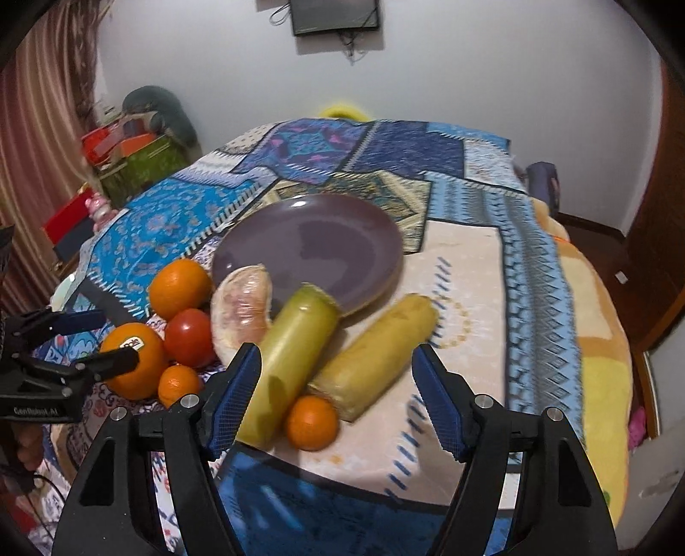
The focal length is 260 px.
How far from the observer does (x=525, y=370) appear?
0.164 m

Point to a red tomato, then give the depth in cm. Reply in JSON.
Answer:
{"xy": [188, 338], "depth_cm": 17.1}

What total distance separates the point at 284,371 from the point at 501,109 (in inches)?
57.05

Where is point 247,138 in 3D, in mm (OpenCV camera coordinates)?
(-194, -323, 504)

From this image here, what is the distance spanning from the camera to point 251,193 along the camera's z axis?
0.362m

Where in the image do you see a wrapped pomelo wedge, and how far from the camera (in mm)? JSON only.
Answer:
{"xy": [242, 308], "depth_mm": 186}

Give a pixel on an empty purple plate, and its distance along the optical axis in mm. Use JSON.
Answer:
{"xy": [316, 249], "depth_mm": 275}

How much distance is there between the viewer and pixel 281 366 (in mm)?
147

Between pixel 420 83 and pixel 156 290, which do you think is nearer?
pixel 156 290

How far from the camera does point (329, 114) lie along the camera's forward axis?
1136 mm

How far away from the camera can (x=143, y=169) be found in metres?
1.064

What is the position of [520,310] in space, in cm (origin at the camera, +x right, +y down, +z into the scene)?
(17.1, 2.5, 20.0)

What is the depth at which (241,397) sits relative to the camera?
8.3cm

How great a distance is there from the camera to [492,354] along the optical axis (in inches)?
7.05

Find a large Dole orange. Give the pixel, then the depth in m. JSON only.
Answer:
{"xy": [148, 369], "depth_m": 0.157}

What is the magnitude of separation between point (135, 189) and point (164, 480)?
1.539m

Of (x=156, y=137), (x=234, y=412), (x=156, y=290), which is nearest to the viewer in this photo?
(x=234, y=412)

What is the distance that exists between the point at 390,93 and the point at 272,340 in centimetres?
129.9

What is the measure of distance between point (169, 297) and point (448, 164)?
45.4cm

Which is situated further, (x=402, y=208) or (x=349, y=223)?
(x=402, y=208)

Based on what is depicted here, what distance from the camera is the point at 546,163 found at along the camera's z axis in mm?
909
